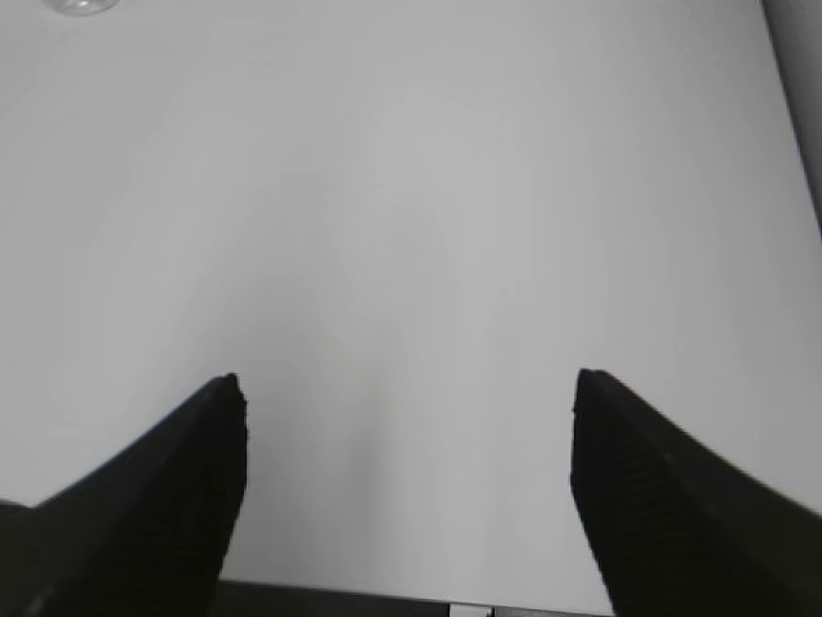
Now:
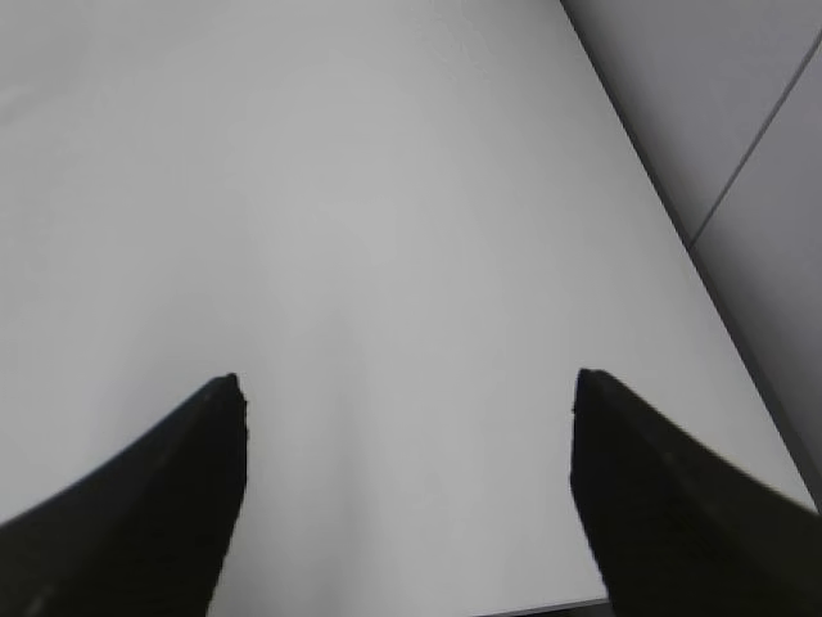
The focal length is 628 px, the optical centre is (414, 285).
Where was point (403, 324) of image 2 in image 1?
[516, 303]
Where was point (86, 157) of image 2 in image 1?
[233, 60]
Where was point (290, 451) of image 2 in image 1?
[378, 408]
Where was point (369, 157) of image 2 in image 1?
[515, 112]
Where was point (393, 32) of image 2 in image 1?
out of view
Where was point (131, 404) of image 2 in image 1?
[236, 323]
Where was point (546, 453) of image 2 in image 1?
hidden
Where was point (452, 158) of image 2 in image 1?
[605, 130]
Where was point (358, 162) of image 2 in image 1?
[503, 116]
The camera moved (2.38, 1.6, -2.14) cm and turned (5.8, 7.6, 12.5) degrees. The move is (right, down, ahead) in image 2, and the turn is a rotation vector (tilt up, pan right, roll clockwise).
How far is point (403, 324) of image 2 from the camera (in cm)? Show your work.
Match in image 1: (516, 303)
Lens distortion: small
Without the rotation = (516, 303) rotated by (-5.8, -7.6, -12.5) degrees = (441, 353)
Disparity in x = 441 - 403 = 38 px
Pixels from centre = 441 - 414 = 27 px
Depth = (focal length × move right - pixels from centre × move ahead) / disparity = (628 × 2.38 - 27 × (-2.14)) / 38 = (1494.64 - (-57.78)) / 38 = 1552.42 / 38 = 40.9 cm
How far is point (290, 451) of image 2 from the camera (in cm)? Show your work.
Match in image 1: (378, 408)
Lens distortion: small
Without the rotation = (378, 408) rotated by (-5.8, -7.6, -12.5) degrees = (328, 492)
Disparity in y = 492 - 451 = 41 px
Pixels from centre = 492 - 285 = 207 px
Depth = (focal length × move down - pixels from centre × move ahead) / disparity = (628 × 1.6 - 207 × (-2.14)) / 41 = (1004.8 - (-442.98)) / 41 = 1447.78 / 41 = 35.3 cm
